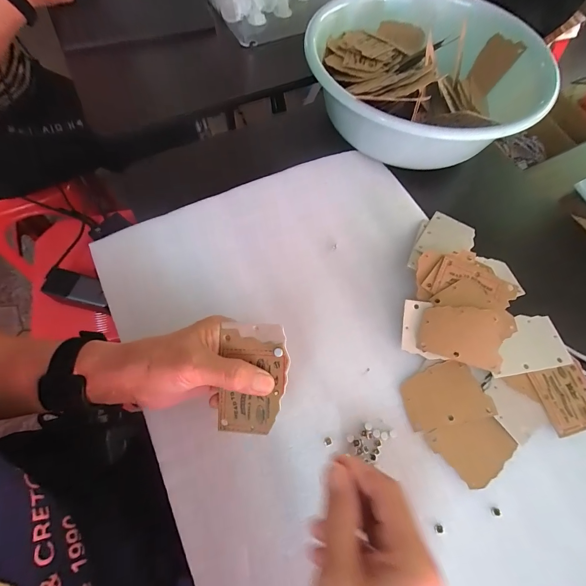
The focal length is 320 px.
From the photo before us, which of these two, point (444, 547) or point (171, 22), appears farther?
point (171, 22)

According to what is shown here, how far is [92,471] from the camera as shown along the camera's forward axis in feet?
0.888

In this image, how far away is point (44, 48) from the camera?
2.347ft

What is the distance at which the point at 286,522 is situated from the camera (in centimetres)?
26.7

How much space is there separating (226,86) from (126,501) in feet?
2.115

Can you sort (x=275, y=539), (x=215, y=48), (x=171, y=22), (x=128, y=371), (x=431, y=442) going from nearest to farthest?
(x=128, y=371) < (x=275, y=539) < (x=431, y=442) < (x=215, y=48) < (x=171, y=22)

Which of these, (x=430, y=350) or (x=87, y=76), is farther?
(x=87, y=76)

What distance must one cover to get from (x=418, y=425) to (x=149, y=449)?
24.7cm

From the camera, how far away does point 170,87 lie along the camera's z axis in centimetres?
61.6

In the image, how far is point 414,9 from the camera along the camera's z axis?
468mm

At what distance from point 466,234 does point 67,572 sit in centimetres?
46.5

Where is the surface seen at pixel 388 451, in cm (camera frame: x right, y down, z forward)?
(8.6, 14.2, 28.7)

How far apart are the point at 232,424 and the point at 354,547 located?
11.5cm

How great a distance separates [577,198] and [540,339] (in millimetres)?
322

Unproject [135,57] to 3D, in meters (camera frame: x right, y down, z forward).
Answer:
(-0.274, -0.409, 0.557)

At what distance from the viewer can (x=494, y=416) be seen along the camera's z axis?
0.299 metres

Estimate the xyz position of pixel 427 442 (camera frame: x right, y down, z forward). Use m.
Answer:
(0.122, 0.136, 0.291)

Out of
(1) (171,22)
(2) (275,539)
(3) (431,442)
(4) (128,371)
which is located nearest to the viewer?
(4) (128,371)

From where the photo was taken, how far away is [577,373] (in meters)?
0.315

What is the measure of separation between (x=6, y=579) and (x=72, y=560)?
43 mm

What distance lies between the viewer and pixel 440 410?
300 mm

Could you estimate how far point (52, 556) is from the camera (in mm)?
199

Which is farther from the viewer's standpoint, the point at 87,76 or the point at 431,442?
the point at 87,76
